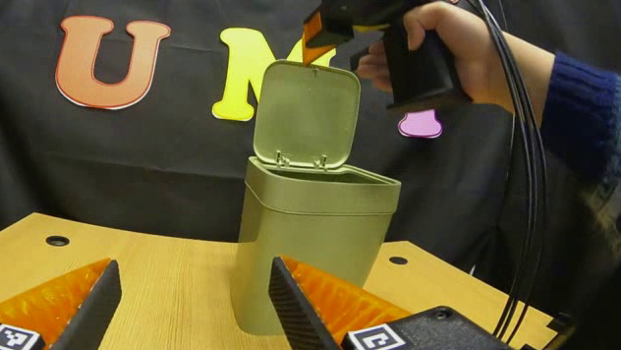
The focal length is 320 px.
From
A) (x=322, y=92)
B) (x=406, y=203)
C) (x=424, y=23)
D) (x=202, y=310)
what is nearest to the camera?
(x=424, y=23)

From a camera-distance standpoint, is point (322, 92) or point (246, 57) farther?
point (246, 57)

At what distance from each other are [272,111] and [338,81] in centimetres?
12.8

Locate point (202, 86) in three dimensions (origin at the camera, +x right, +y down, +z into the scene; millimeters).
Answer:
(-265, -256, 729)

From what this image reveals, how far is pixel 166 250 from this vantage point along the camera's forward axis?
2.003 feet

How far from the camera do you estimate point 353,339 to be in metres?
0.083

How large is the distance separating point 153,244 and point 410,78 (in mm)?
627

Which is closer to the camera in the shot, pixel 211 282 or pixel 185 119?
pixel 211 282

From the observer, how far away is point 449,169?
0.943 meters

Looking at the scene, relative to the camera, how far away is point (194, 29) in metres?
0.698

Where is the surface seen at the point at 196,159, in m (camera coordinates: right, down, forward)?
(-0.283, -0.041, 0.743)

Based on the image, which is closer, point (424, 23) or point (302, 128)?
point (424, 23)

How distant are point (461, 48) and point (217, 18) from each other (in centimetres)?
72.5

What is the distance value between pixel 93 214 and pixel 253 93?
556mm

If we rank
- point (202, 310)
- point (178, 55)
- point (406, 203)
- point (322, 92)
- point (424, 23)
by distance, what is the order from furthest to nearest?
point (406, 203)
point (178, 55)
point (322, 92)
point (202, 310)
point (424, 23)

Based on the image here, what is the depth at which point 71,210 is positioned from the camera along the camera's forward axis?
2.052 feet

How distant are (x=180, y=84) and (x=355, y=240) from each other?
1.982 feet

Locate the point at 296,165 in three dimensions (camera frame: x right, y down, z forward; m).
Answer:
(-0.023, -0.017, 0.524)

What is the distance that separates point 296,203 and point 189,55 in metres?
0.591

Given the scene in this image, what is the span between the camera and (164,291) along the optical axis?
44.8cm

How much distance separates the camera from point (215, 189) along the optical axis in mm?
775

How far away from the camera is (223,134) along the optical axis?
30.16 inches

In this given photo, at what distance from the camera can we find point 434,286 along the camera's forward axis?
0.637 m
